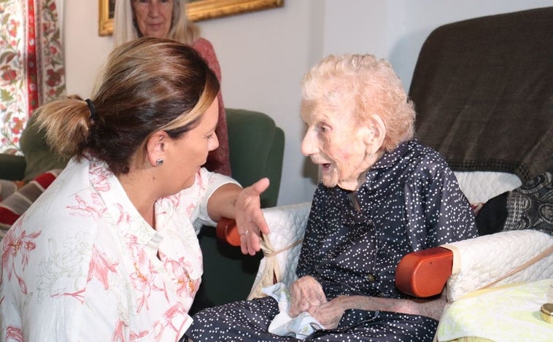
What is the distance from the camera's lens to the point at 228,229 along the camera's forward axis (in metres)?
1.53

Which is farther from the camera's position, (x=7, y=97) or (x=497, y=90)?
(x=7, y=97)

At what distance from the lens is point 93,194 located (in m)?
1.26

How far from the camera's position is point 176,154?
1.32 m

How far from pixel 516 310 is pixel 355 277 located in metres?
0.44

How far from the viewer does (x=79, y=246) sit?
1.18 m

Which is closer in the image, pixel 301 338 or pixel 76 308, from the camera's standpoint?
pixel 76 308

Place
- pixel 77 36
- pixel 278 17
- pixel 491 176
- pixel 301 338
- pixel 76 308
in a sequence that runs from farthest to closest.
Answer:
pixel 77 36 → pixel 278 17 → pixel 491 176 → pixel 301 338 → pixel 76 308

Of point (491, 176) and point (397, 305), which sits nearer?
point (397, 305)

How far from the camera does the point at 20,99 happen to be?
177 inches

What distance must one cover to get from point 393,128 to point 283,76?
1.31 meters

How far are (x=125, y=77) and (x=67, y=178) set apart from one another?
0.81 ft

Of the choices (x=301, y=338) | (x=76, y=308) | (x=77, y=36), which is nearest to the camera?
(x=76, y=308)

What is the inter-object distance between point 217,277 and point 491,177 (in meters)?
0.99

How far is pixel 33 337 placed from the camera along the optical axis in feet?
3.70

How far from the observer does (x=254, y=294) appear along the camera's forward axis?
1628 millimetres

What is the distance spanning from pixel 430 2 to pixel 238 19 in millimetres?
1000

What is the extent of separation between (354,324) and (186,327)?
368mm

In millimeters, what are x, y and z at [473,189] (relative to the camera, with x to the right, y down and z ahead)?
(535, 51, 1684)

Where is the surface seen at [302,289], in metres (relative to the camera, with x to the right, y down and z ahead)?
(0.06, 0.28, 1.48)

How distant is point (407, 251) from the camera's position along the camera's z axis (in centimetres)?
140

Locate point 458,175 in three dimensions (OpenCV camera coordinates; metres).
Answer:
(0.50, 0.01, 1.72)

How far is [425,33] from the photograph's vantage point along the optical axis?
2193mm
